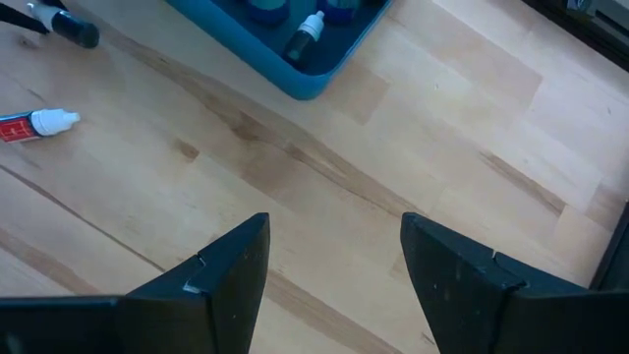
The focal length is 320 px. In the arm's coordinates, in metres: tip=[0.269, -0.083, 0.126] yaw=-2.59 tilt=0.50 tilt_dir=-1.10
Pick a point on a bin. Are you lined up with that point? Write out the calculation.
Bin: pixel (294, 73)
Where the gripper would land: (320, 225)
Error right in the image ≈ -0.020 m
Error up in the image ≈ 0.090 m
Image right, in the arm's axes = (cos(yaw), sin(yaw)) = (cos(-2.59), sin(-2.59)) = (-0.852, -0.524)
Image up, in the arm's axes = (-sin(yaw), cos(yaw)) = (0.524, -0.852)
Move = error right × image right + error up × image up = -0.020 × (-0.852, -0.524) + 0.090 × (0.524, -0.852) = (0.064, -0.066) m
Target = tip + move = (0.269, -0.083) + (0.064, -0.066) = (0.333, -0.149) m
Distance to move = √(0.064² + (-0.066)²) = 0.092 m
Lined up (within 0.02 m)? 0.092 ≥ 0.02, so no
